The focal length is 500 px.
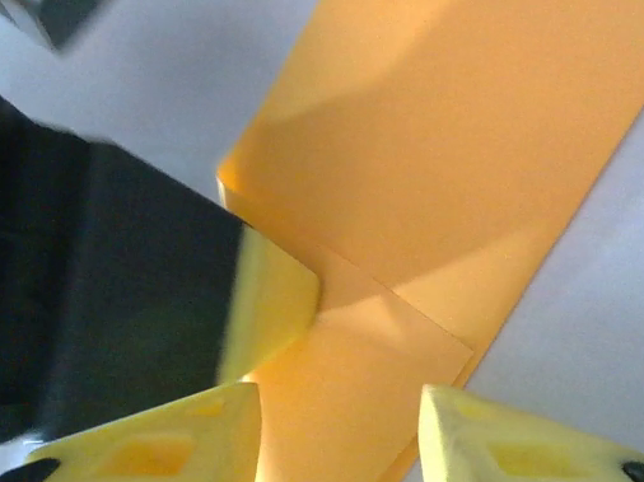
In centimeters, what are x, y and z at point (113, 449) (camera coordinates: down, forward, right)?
(2.9, 7.0, -2.9)

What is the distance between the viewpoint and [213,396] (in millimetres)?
85

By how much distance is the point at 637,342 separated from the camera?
0.11 metres

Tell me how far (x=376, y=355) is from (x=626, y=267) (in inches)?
2.50

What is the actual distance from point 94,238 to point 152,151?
0.10 metres

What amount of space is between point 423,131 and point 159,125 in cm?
10.1

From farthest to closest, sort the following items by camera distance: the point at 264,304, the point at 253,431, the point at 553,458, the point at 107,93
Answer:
the point at 107,93
the point at 264,304
the point at 253,431
the point at 553,458

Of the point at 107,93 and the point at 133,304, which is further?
the point at 107,93

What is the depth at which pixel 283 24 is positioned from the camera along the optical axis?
0.533ft

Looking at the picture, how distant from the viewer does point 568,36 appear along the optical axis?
0.12 meters

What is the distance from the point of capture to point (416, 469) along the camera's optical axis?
125mm

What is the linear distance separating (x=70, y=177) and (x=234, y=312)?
0.04m

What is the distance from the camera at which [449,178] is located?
0.426 ft

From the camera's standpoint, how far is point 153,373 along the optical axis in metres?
0.10

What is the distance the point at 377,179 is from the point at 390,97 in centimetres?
2.4

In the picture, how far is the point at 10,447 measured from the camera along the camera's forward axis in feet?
0.66

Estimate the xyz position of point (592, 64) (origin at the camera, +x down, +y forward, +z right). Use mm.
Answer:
(-42, 116, 65)

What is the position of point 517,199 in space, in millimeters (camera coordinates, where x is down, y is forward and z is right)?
(-10, 121, 48)

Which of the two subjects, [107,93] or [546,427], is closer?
[546,427]

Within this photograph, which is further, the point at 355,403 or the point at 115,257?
the point at 355,403

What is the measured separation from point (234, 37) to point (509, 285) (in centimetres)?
12.3

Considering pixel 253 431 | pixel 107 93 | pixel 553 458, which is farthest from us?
pixel 107 93

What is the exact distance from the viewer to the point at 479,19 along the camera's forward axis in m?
0.13
